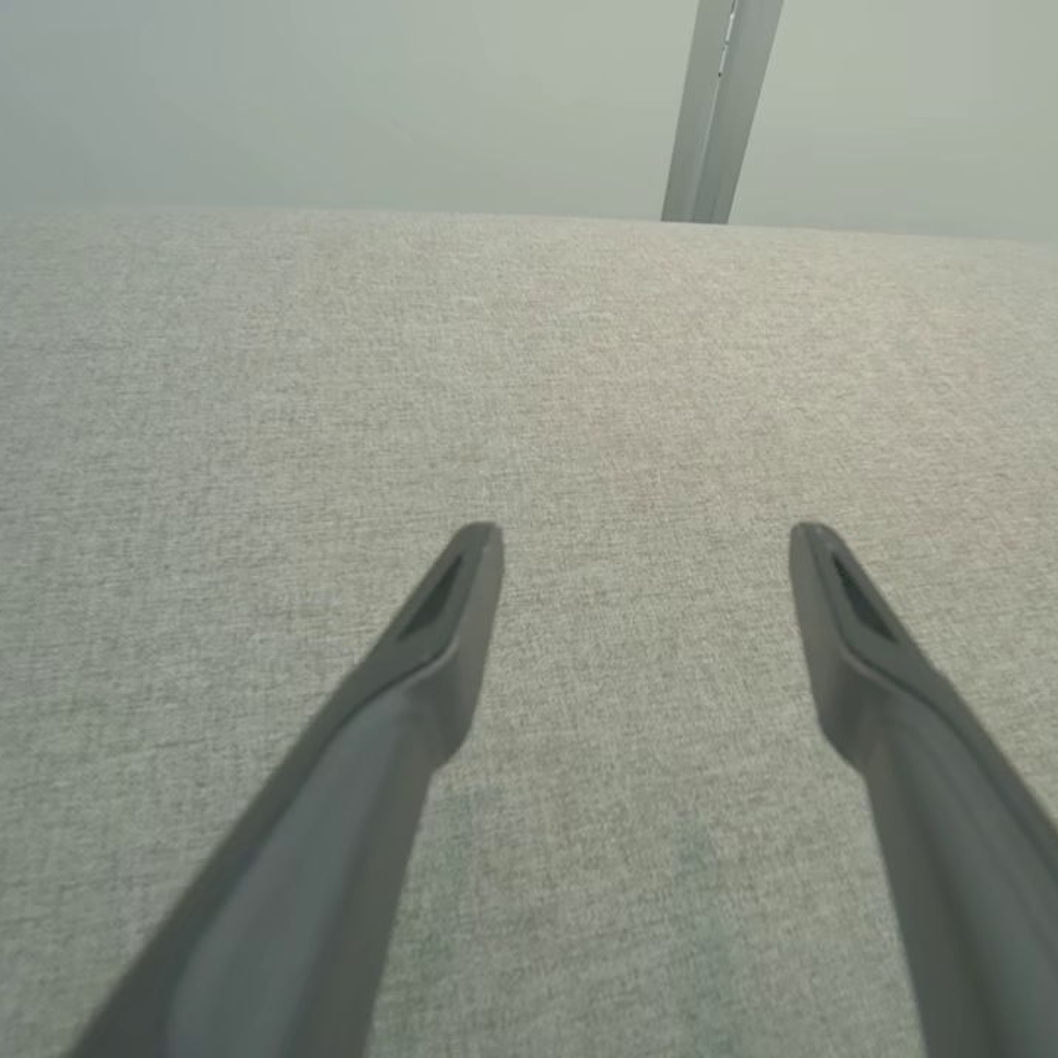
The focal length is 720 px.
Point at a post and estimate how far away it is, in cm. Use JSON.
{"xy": [720, 103], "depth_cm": 64.4}
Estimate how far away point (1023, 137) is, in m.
0.740
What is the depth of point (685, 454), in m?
0.224
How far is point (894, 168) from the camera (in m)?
0.729
